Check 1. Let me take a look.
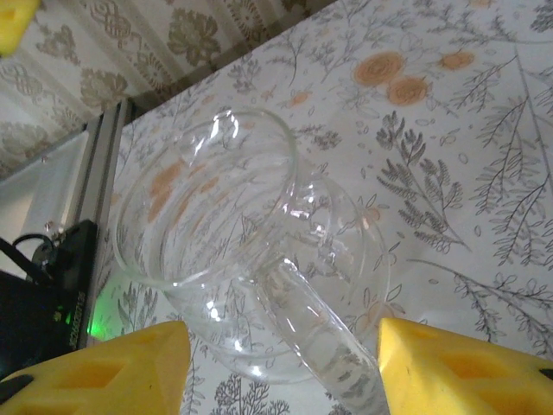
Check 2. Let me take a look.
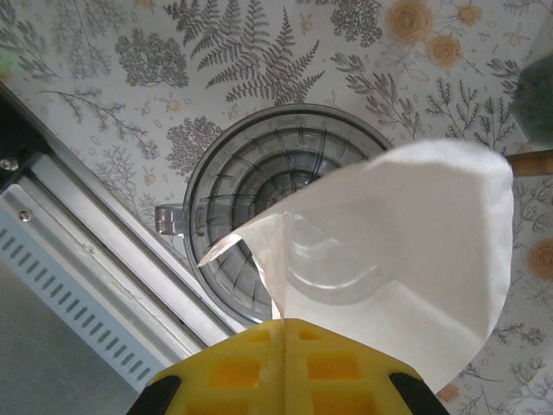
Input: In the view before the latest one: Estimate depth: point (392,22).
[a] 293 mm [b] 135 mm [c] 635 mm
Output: a
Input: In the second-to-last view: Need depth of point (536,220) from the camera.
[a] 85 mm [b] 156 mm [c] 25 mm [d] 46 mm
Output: b
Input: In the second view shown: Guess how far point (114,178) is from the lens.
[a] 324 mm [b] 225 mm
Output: a
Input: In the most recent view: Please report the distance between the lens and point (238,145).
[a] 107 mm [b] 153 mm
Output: b
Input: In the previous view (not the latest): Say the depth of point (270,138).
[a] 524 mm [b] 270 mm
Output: b
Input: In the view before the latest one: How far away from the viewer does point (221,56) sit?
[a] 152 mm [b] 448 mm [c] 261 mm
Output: b
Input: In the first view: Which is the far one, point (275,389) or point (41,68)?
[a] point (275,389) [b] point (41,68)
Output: b
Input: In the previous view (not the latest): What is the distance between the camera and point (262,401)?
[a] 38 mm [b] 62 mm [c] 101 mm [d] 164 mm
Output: d
